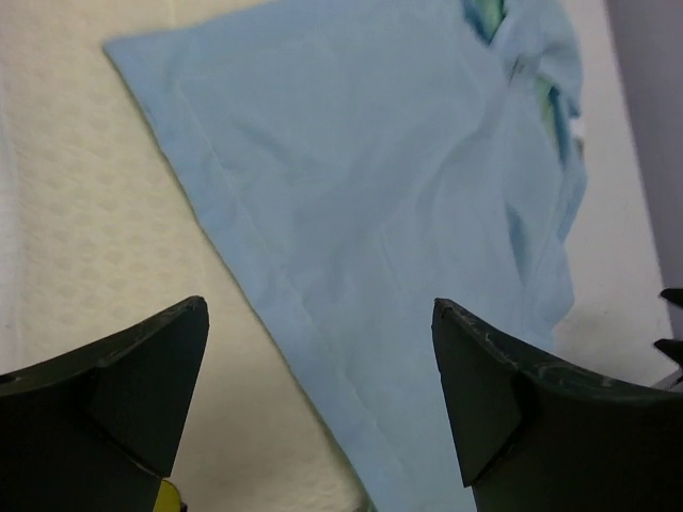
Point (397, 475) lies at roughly 0.295 m from the camera.
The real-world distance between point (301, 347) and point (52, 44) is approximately 0.240 m.
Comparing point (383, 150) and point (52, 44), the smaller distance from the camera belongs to point (52, 44).
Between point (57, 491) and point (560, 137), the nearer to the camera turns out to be point (57, 491).
